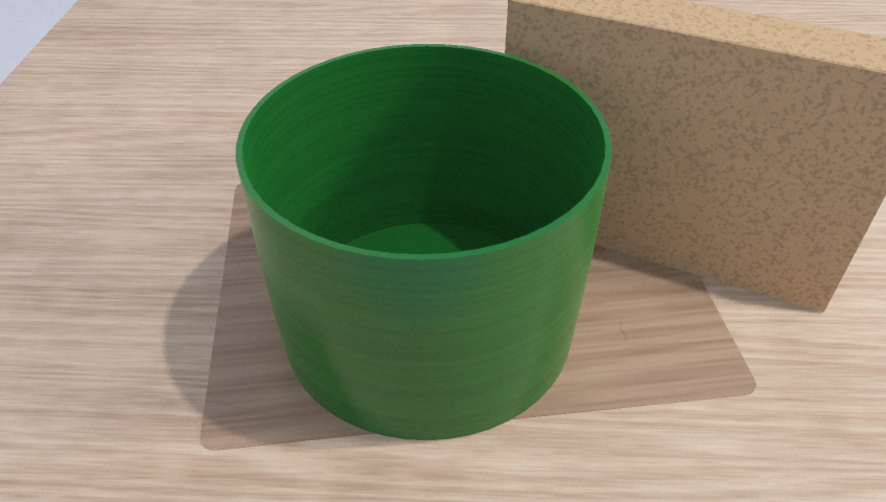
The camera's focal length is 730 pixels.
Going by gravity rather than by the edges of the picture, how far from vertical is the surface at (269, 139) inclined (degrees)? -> Approx. 0 deg
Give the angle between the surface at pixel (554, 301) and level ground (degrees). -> Approx. 89 deg
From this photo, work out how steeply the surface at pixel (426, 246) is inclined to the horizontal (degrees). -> Approx. 0 deg
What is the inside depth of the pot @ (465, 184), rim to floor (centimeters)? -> Approx. 12.8 cm
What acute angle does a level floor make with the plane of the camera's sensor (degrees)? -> Approx. 47 deg
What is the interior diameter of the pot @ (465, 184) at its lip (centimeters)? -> Approx. 16.9 cm
